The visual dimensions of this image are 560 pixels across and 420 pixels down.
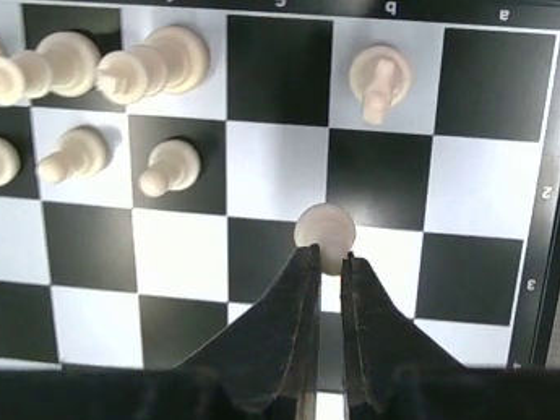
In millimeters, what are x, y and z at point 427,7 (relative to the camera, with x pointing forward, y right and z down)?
(174, 42, -57)

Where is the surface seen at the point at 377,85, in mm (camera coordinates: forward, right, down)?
(157, 25, -31)

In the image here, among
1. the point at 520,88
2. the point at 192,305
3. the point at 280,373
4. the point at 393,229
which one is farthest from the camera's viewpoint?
the point at 192,305

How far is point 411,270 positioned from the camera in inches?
8.01

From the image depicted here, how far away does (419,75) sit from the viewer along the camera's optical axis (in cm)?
18.1

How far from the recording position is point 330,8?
0.179 meters

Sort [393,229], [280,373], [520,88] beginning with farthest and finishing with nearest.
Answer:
[393,229] → [520,88] → [280,373]

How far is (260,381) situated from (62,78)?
13.6 cm

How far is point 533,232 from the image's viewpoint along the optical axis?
19.2cm

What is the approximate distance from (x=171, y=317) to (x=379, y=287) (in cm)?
12.4

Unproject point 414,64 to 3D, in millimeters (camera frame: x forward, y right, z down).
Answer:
(180, 39, -42)

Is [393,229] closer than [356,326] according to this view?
No

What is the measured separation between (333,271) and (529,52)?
0.085m

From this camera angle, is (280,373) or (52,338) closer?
(280,373)

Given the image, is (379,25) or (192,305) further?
(192,305)

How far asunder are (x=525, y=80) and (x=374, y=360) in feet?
0.404

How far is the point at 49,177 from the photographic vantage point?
0.188 m

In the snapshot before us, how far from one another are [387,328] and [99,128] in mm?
138

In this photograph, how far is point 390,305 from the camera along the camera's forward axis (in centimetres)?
10.6

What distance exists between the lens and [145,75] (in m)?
0.157

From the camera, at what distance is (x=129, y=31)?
192 millimetres

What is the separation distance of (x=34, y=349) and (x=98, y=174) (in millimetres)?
76

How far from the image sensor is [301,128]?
0.634ft
